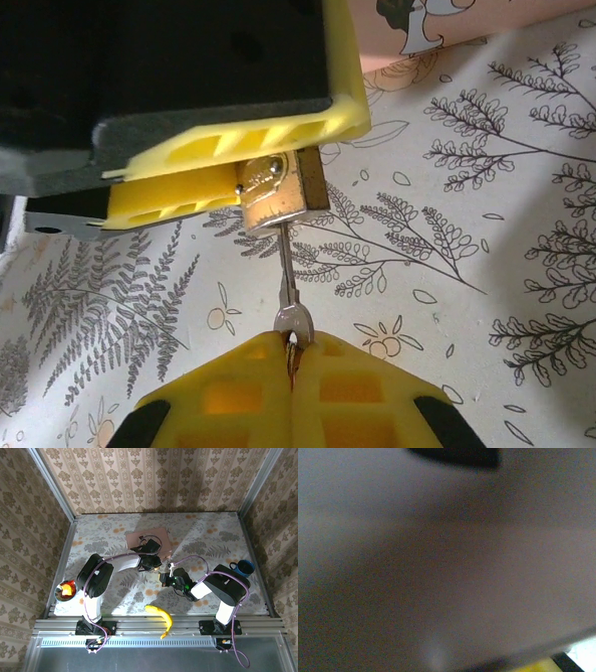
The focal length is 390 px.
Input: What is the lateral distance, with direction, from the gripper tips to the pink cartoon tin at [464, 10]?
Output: 5.4 centimeters to the right
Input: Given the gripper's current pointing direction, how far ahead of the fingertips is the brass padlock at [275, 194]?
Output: 1.6 centimeters
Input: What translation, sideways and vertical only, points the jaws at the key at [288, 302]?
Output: 0.1 centimeters to the left, then 1.1 centimeters up
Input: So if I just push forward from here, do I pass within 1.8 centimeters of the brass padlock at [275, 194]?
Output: No
